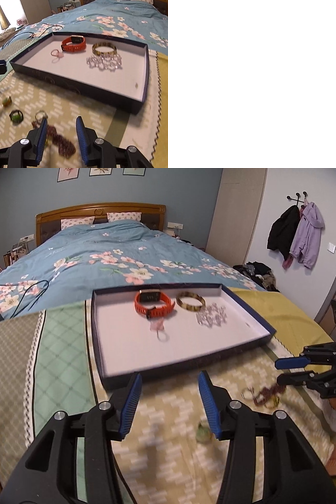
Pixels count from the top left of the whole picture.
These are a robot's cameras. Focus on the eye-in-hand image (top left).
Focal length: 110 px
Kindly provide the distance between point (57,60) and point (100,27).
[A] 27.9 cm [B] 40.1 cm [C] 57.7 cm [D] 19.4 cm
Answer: [B] 40.1 cm
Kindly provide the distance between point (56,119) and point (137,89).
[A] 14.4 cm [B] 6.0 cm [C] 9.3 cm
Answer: [A] 14.4 cm
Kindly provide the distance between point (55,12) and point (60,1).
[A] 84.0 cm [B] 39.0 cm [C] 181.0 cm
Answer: [B] 39.0 cm
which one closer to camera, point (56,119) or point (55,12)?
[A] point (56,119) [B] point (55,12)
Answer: [A] point (56,119)
